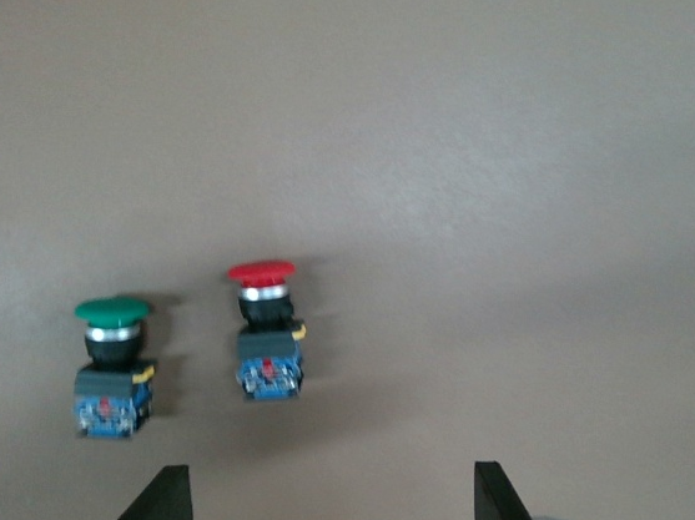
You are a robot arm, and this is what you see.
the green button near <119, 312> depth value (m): 0.271
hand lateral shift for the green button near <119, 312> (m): 0.127 to the left
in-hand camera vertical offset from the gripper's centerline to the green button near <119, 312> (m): 0.038 up
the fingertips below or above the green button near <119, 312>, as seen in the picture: below
